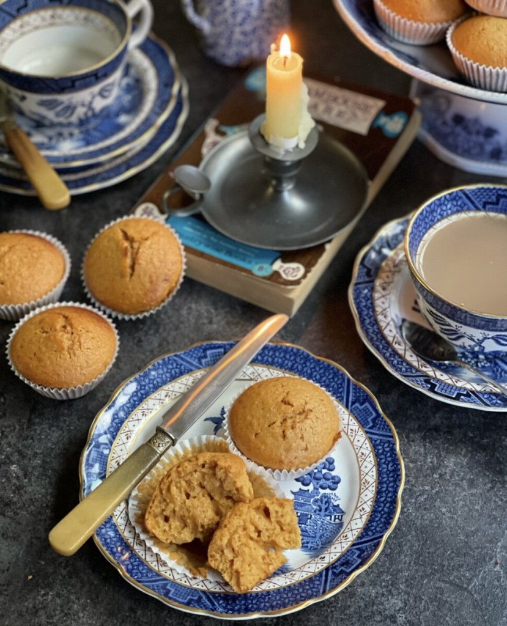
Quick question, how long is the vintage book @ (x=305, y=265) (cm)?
around 19.8 centimetres
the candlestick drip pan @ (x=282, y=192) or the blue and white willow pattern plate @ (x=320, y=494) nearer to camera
the blue and white willow pattern plate
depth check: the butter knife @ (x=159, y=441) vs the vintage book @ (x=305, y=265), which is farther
the vintage book
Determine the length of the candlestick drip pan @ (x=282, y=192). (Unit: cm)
around 14.1 centimetres
